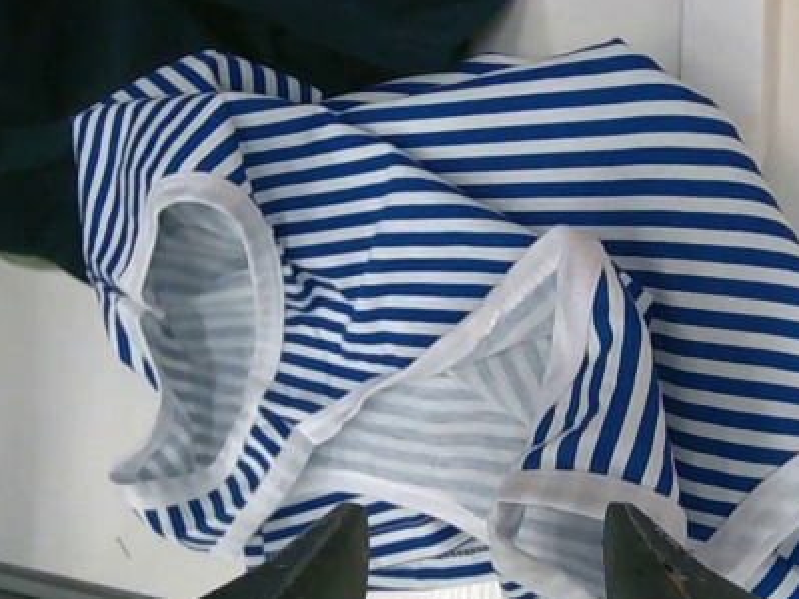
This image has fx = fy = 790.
Question: How far is the black garment seen at (35, 19) from where the fingertips are?
Options: 37.5 cm | 71.0 cm
Answer: 37.5 cm

